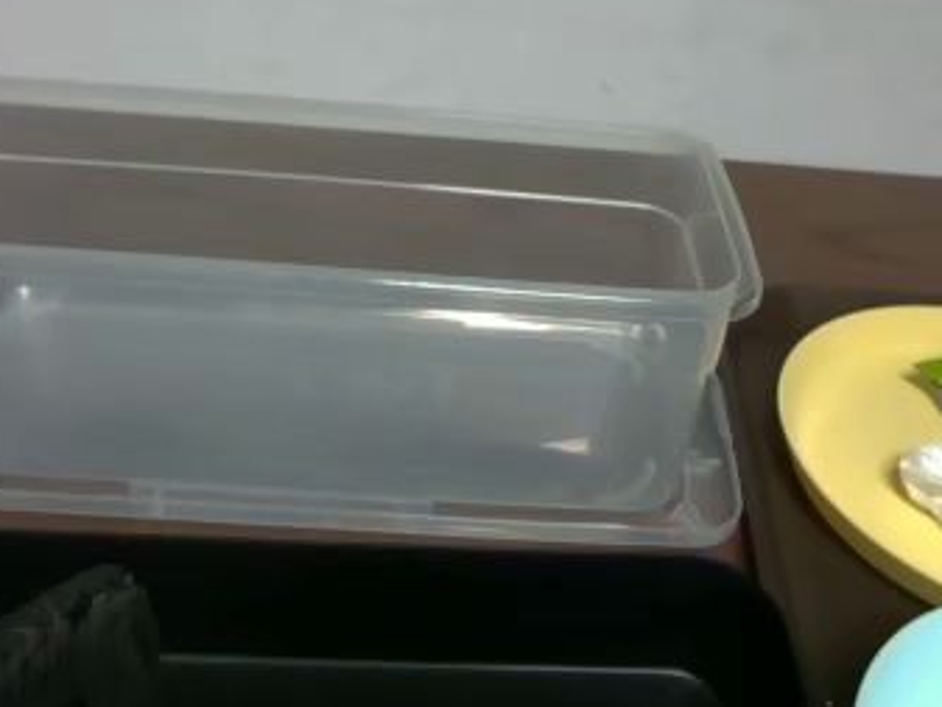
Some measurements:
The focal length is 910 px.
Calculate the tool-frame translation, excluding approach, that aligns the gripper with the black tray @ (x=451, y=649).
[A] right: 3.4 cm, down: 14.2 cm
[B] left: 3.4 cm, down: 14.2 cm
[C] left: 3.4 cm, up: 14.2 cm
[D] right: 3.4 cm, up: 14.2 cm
B

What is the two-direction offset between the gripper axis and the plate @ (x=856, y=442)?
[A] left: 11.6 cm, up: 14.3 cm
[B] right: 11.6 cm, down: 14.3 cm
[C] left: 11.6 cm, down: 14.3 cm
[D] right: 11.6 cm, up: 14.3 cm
B

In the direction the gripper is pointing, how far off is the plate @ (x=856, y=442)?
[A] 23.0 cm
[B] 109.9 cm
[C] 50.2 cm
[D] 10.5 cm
A

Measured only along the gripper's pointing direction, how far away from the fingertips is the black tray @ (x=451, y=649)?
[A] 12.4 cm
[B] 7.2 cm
A

